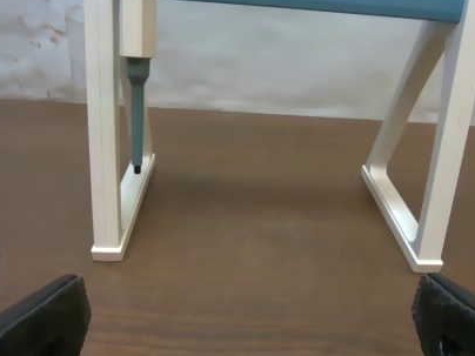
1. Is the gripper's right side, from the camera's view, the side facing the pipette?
No.
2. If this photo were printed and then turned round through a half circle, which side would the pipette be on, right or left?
Right.
